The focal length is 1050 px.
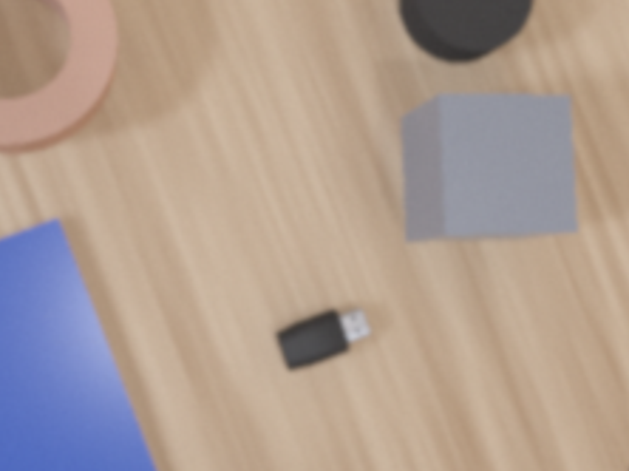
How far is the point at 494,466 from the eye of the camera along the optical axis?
296 millimetres

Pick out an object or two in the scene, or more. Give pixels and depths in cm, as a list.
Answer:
- cube [488,168]: 26.3 cm
- plug [321,336]: 28.1 cm

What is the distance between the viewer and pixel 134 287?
0.280 meters

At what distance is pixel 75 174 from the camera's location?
10.97 inches

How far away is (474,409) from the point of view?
0.971 feet

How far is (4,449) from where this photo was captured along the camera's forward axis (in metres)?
0.268
